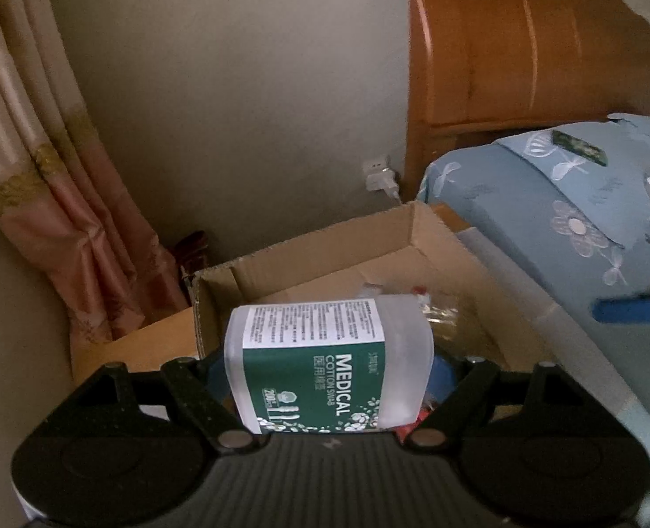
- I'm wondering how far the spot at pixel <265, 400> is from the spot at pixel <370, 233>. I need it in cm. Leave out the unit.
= 25.7
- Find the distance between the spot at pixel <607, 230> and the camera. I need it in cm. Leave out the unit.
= 49.5
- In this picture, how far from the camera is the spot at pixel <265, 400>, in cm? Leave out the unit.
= 11.5
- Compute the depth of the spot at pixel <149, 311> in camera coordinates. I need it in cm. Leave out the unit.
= 62.8
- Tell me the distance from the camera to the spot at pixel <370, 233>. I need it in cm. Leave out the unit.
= 34.7
